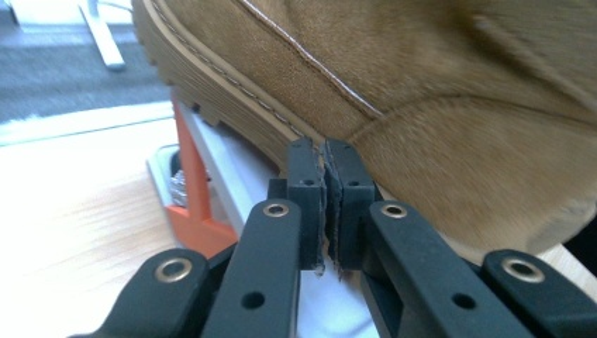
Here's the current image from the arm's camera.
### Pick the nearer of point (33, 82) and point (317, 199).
point (317, 199)

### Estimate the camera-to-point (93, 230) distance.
27.0 centimetres

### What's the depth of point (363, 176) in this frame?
8.8 centimetres

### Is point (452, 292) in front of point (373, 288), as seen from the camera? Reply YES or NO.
YES

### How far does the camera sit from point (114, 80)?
120.1 centimetres

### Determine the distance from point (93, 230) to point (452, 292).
30.4 centimetres

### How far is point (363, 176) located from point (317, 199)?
1.6 centimetres

